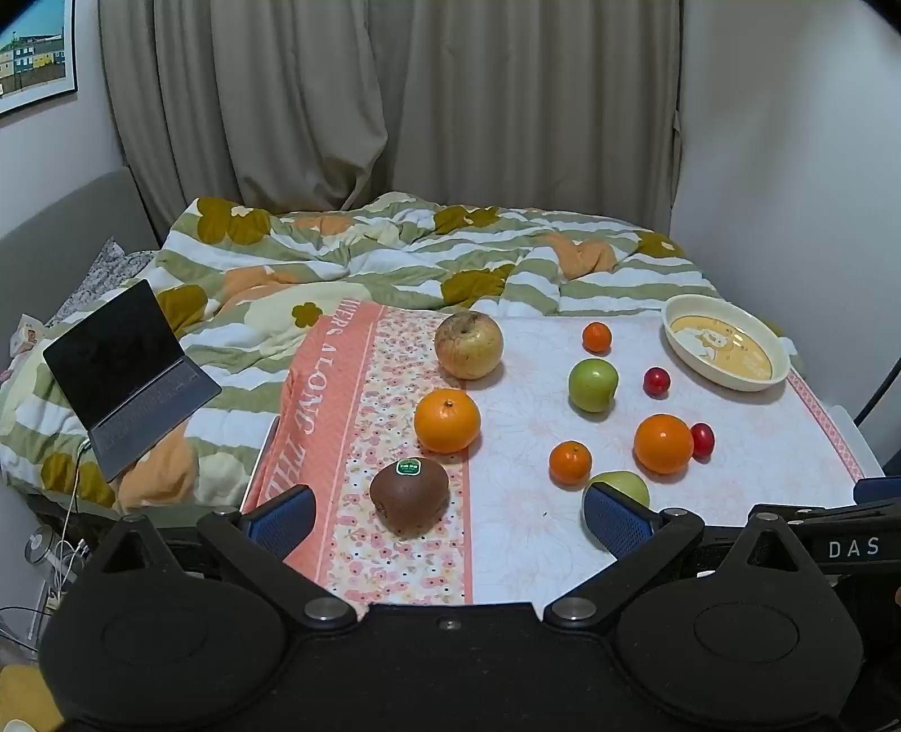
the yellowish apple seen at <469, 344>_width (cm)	7
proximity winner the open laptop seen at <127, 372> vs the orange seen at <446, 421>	orange
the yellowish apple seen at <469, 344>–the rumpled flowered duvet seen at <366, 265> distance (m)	0.72
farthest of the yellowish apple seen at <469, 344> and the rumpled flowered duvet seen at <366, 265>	rumpled flowered duvet
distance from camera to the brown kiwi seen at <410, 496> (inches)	12
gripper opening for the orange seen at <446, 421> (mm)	57
